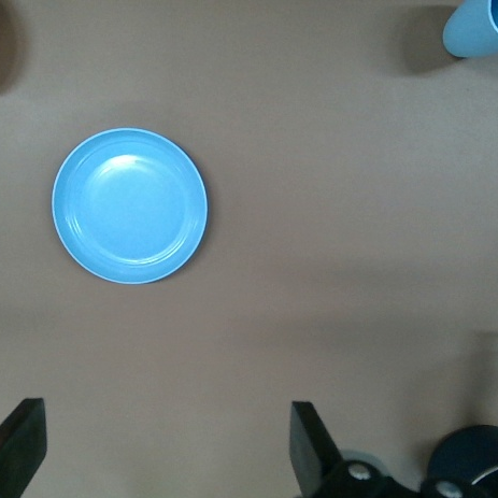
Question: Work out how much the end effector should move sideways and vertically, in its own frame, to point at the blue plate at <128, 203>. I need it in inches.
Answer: The alignment correction needed for the blue plate at <128, 203> in the end effector's frame is 3.1 inches to the left and 3.5 inches up.

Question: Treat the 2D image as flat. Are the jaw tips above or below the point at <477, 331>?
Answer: In the 2D image, the jaw tips are below the point at <477, 331>.

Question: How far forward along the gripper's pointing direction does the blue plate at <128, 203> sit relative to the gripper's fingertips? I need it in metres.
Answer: In the pointing direction, the distance still to close between the jaws and the blue plate at <128, 203> is 0.396 metres.

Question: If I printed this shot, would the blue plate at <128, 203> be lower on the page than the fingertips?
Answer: No.

